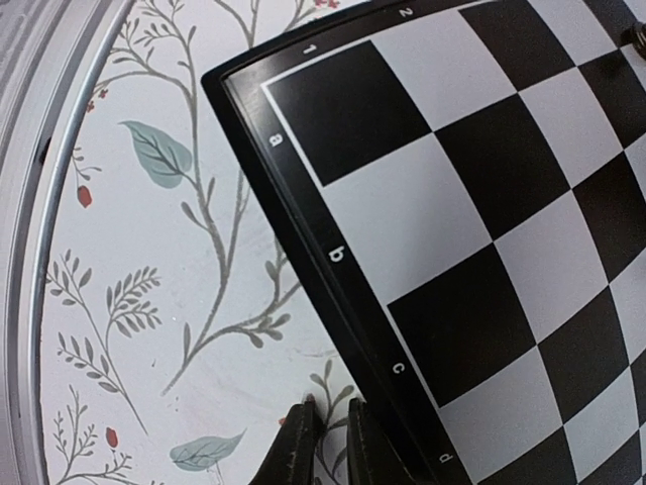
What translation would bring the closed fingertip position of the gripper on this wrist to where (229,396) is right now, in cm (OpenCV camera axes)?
(-3.1, -0.4, 0.2)

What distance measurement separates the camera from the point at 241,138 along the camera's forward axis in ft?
0.317

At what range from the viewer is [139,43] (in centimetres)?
10.2

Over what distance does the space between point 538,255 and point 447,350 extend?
0.040m

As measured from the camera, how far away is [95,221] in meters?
0.098

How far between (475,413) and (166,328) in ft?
0.324

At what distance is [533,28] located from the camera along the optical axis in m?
0.091

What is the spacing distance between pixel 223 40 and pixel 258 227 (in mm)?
66

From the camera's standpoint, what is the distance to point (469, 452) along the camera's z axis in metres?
0.088

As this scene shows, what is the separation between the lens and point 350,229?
0.305 ft

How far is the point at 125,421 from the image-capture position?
0.095 metres

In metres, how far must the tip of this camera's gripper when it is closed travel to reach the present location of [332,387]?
0.009

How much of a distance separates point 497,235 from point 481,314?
0.076 ft

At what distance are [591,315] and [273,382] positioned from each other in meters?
0.105

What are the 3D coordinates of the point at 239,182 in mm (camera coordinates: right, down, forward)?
(-25, -17, 98)

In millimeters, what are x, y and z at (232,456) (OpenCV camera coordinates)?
(-30, 70, 94)

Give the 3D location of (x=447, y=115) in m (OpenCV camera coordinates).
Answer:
(0.036, -0.037, 0.093)

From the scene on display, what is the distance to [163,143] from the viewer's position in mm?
99

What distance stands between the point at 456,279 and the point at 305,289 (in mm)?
43

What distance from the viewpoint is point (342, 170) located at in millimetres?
93

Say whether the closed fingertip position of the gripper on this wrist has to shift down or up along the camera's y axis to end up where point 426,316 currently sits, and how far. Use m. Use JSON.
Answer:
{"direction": "up", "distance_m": 0.031}

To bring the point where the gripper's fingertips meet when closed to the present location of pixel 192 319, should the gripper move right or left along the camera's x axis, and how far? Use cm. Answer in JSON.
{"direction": "left", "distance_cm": 4.1}
